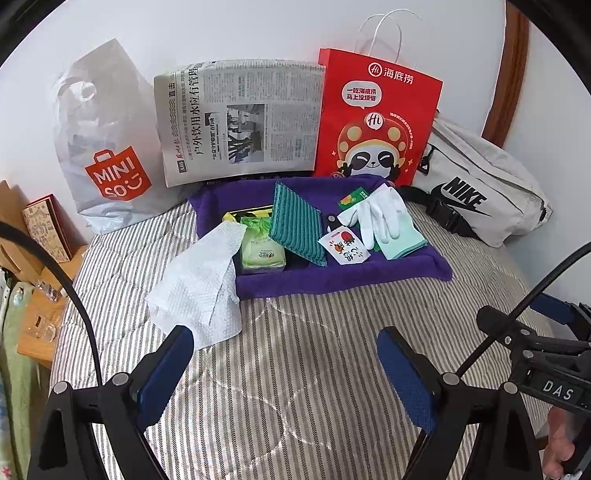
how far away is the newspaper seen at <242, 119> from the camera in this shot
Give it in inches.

14

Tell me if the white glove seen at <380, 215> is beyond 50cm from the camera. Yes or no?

No.

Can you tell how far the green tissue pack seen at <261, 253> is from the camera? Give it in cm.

28

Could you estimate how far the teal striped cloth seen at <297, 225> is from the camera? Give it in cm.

32

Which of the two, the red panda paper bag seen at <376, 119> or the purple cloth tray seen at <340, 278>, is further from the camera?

red panda paper bag

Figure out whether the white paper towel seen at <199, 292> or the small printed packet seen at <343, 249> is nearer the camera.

white paper towel

